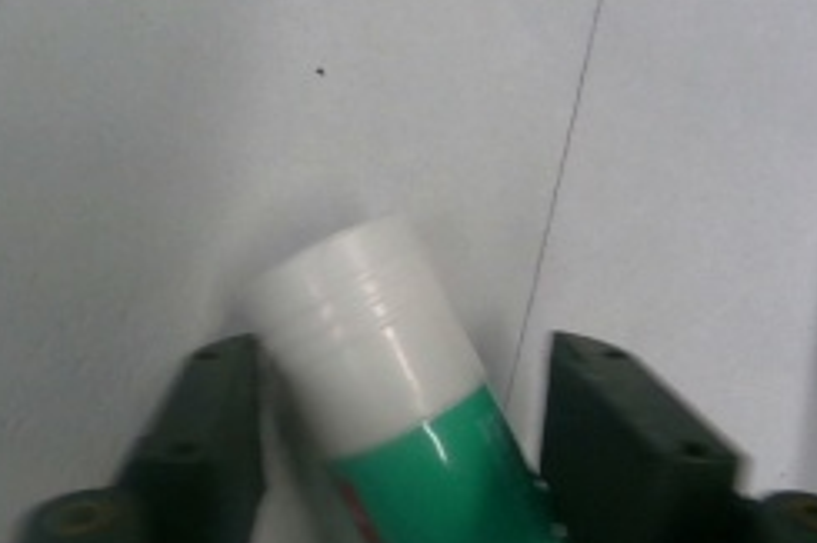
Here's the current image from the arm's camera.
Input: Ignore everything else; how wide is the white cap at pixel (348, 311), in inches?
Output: 0.9in.
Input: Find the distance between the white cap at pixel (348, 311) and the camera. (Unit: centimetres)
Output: 8.8cm.
